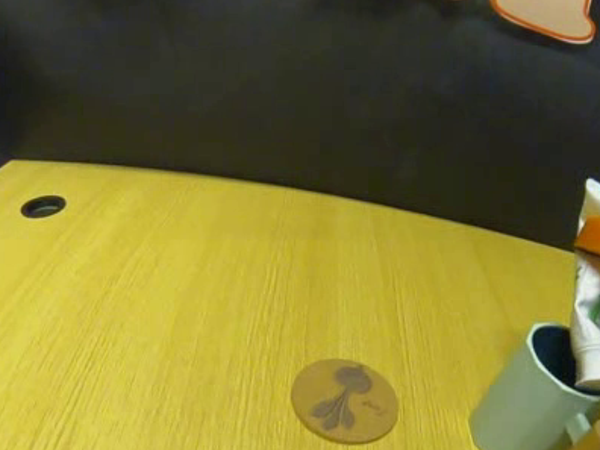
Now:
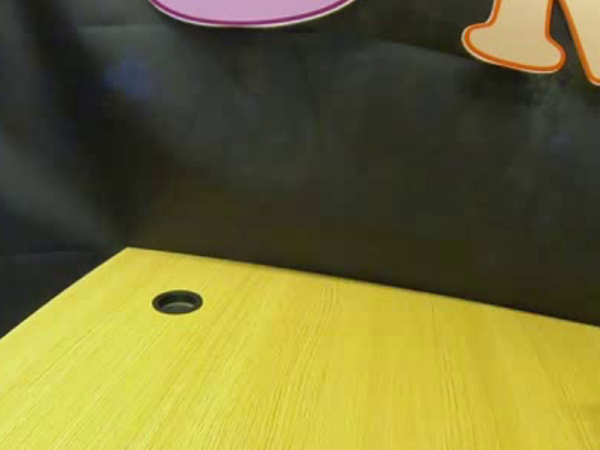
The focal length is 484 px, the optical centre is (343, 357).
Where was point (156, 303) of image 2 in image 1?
[25, 209]
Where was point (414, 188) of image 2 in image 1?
[263, 95]
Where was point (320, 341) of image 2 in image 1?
[161, 237]
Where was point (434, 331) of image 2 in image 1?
[274, 225]
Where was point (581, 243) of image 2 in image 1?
[432, 145]
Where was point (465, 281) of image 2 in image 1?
[316, 179]
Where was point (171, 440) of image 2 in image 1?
[19, 327]
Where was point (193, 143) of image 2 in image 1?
[63, 66]
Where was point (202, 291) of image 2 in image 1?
[67, 195]
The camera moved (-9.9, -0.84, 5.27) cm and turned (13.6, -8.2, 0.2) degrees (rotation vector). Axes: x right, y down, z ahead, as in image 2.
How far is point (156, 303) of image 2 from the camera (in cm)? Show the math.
Match in image 1: (25, 209)
Lens distortion: too large to triangulate
Estimated depth ≈ 47.3 cm
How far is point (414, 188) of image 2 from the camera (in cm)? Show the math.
Match in image 1: (263, 95)
Lens distortion: too large to triangulate
Estimated depth ≈ 51.2 cm
